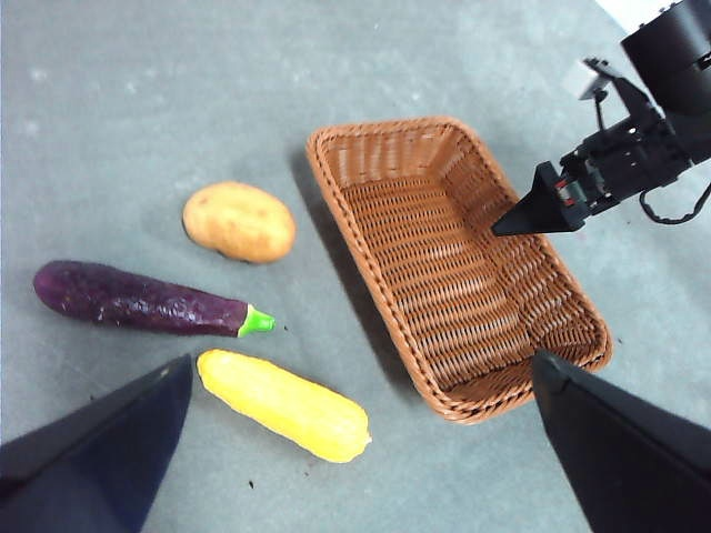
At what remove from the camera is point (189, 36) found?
22.80 inches

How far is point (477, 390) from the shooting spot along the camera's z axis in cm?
40.0

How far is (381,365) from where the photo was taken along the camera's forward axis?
0.428 m

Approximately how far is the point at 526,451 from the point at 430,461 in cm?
8.8

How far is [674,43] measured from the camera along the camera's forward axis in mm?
345

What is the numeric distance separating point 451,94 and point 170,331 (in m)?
0.477

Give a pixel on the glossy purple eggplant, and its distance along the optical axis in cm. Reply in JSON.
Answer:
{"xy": [139, 301], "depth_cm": 36.5}

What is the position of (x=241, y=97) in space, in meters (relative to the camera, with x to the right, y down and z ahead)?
(-0.133, -0.186, 0.551)

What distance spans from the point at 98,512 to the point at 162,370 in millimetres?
33

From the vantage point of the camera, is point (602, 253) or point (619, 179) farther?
point (602, 253)

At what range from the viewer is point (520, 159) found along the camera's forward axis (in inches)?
25.03

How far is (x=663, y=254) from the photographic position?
614 millimetres

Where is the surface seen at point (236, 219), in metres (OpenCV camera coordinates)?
(-0.102, -0.038, 0.402)

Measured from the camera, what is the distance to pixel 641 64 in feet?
1.206

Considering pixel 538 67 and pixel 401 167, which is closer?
pixel 401 167

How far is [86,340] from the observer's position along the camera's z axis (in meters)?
0.369

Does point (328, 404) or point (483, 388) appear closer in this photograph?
point (328, 404)

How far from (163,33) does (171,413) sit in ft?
1.868
